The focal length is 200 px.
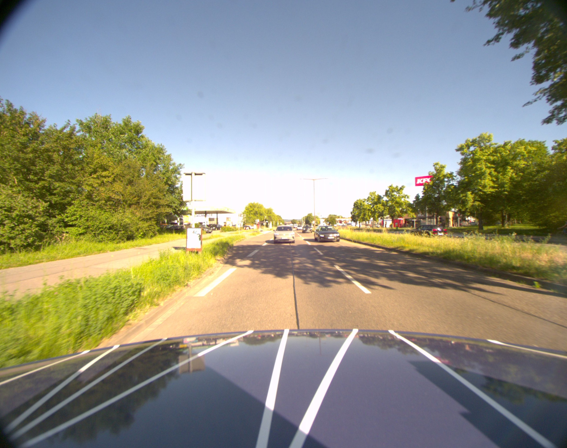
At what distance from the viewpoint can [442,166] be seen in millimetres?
36337

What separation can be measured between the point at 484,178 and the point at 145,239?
38673mm

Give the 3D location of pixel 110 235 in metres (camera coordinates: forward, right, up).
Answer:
(13.61, -11.37, -0.80)

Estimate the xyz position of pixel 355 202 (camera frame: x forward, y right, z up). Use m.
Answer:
(76.08, 27.05, 8.06)

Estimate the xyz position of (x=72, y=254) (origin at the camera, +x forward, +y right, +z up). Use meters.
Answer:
(9.70, -9.90, -1.44)

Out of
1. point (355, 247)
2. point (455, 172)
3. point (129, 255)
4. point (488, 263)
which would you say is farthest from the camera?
point (455, 172)

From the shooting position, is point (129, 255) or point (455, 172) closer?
point (129, 255)

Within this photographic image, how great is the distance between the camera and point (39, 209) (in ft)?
30.3

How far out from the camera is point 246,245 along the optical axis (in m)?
17.6

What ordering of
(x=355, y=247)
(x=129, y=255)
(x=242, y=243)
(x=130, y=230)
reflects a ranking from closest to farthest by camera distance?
1. (x=129, y=255)
2. (x=355, y=247)
3. (x=130, y=230)
4. (x=242, y=243)

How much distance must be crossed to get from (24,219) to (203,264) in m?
8.47

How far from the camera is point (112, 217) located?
46.3 ft

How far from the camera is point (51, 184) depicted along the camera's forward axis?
1102cm

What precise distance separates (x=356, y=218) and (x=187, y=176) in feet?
241

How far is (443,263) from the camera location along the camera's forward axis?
7224 mm

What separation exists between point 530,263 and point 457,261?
175 centimetres

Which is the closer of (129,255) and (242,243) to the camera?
(129,255)

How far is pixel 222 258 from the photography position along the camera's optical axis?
32.9ft

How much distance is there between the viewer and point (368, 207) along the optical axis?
6091 cm

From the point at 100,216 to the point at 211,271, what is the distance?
10.8 metres

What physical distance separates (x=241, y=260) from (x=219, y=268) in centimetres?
190

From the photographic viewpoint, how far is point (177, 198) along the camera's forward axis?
23.6 m

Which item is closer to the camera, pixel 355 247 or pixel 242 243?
pixel 355 247
